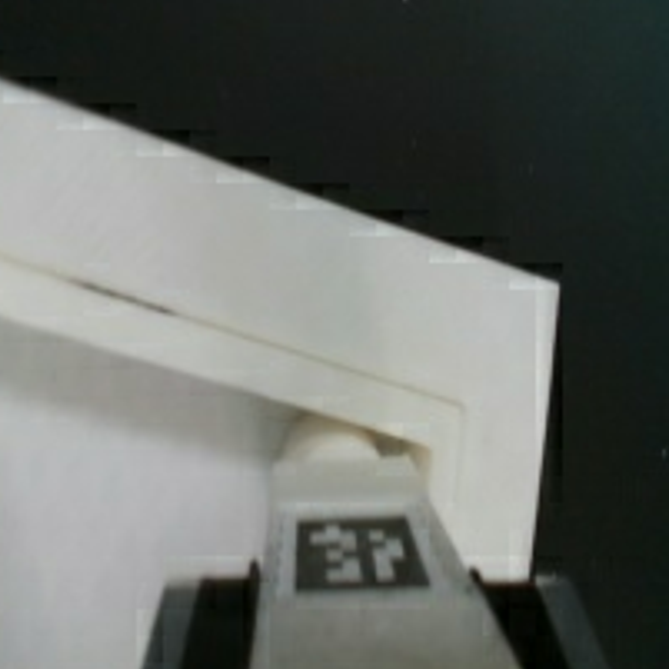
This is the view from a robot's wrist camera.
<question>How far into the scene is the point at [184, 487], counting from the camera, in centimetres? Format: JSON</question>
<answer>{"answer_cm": 14.7}</answer>
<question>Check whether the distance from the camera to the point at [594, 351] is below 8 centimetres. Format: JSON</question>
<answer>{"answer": false}</answer>
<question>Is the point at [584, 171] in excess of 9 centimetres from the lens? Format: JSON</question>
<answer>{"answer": true}</answer>
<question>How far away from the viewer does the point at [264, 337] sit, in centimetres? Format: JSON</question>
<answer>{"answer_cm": 12.3}</answer>
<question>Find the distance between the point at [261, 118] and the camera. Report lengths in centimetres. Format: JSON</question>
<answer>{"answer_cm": 14.8}</answer>
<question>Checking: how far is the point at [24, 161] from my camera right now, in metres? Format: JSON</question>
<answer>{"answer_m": 0.115}</answer>
